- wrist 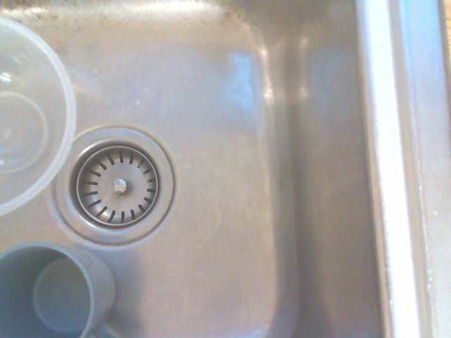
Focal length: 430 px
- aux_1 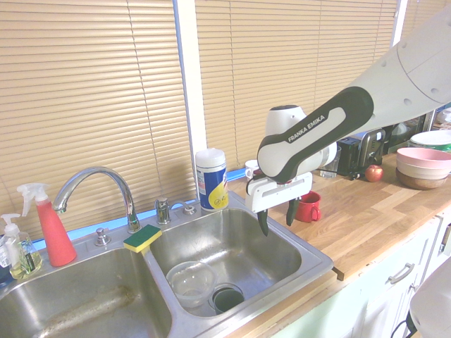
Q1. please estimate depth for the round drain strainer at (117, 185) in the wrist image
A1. About 334 millimeters from the camera.

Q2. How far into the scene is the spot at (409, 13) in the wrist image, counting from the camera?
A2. Close to 209 millimeters.

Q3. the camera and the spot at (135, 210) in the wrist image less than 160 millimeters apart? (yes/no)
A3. No.

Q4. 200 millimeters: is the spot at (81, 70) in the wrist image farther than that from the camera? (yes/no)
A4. Yes.

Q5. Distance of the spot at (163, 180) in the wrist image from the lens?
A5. Estimated at 334 millimeters.

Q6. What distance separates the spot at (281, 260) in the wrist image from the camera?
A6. Its depth is about 331 millimeters.

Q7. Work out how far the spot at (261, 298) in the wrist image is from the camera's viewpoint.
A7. I'd estimate 329 millimeters.

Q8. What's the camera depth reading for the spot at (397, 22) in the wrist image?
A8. That's 209 millimeters.

